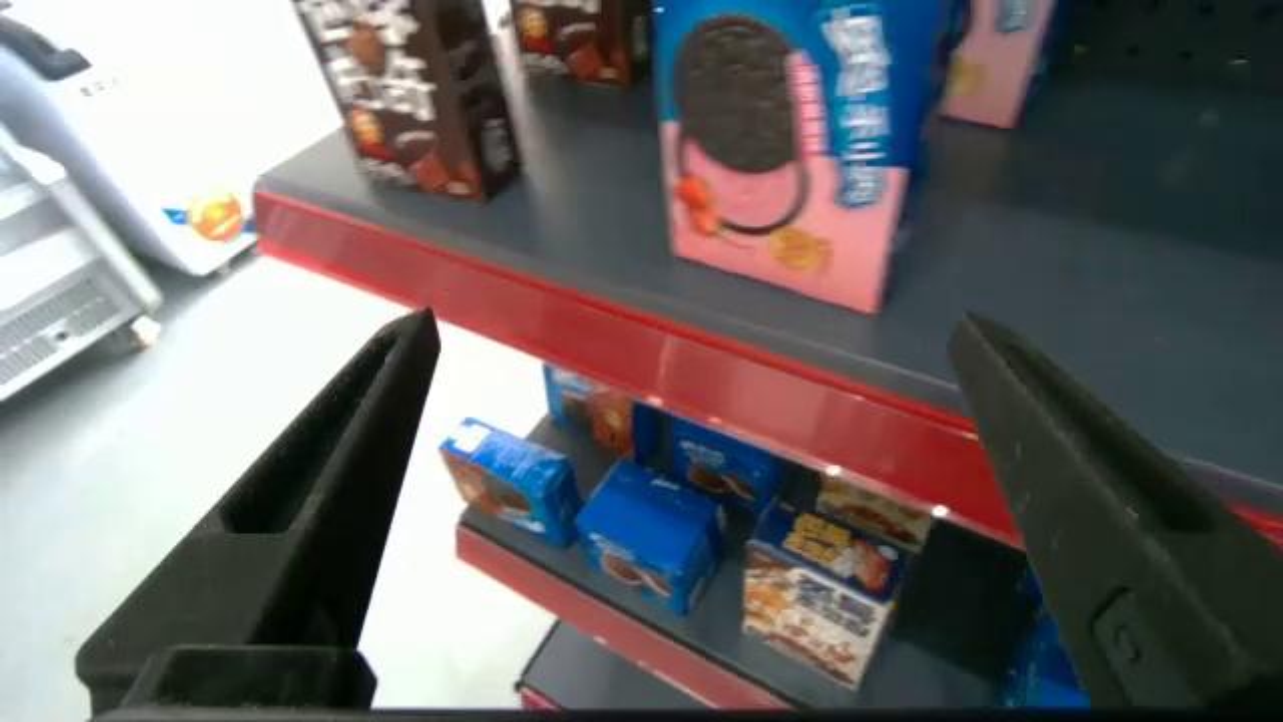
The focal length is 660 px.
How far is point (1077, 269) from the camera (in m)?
0.27
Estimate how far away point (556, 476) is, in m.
0.60
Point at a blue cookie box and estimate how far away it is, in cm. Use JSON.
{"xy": [652, 522], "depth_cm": 56.6}
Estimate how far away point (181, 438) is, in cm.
150.5
